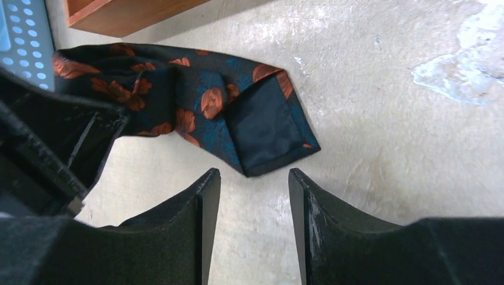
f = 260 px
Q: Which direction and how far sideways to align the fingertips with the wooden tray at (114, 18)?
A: Left by 4.7 inches
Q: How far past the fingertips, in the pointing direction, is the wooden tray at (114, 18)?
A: About 5.4 inches
